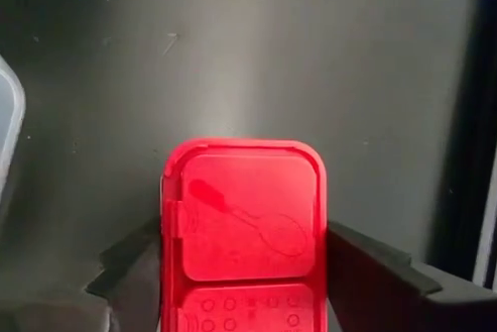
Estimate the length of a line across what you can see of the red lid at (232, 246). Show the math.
Physical span ≈ 4.5 cm
Opposite edges: (163, 246), (324, 246)
Span in the image = 324 - 163 = 161 px
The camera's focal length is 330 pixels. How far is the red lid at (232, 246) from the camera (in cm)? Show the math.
Depth = focal length × physical span / span in the image = 330 × 4.5 / 161 = 9.2 cm
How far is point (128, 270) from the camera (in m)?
0.072
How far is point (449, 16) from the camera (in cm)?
18.7
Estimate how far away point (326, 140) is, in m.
0.168
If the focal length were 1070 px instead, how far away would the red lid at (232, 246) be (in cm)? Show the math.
Depth = focal length × physical span / span in the image = 1070 × 4.5 / 161 = 29.9 cm
